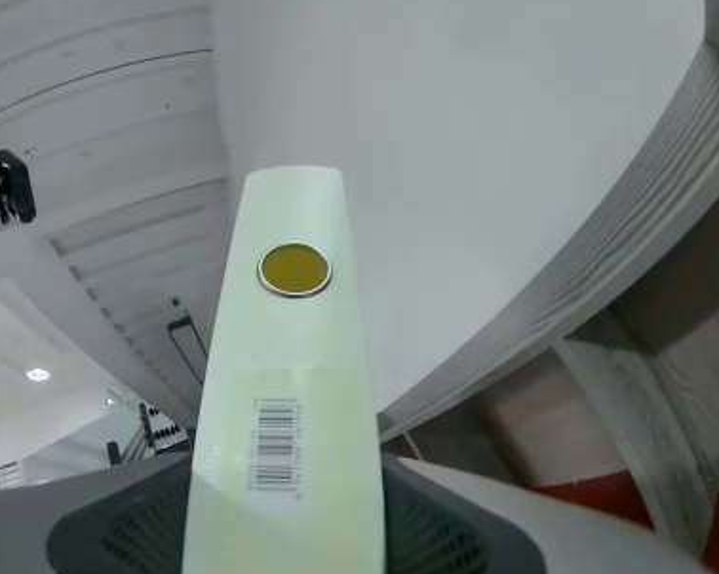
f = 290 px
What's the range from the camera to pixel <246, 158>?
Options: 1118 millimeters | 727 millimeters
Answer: 1118 millimeters
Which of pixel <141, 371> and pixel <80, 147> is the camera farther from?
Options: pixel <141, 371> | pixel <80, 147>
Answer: pixel <141, 371>
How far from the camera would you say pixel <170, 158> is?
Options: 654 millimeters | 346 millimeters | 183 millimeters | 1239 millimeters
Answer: 1239 millimeters
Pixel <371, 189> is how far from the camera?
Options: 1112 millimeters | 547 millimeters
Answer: 547 millimeters
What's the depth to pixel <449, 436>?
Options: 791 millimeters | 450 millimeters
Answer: 450 millimeters
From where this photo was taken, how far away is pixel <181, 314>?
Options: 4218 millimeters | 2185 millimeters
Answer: 2185 millimeters
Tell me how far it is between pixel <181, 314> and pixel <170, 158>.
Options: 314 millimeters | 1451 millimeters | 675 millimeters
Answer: 1451 millimeters
